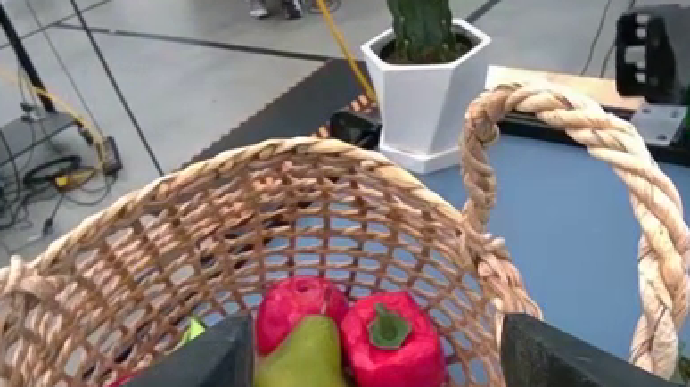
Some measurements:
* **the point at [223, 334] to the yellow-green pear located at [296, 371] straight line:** 0.30 meters
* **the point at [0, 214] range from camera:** 2.46 meters
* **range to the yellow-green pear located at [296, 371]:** 0.38 meters
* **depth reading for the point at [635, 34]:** 0.39 meters
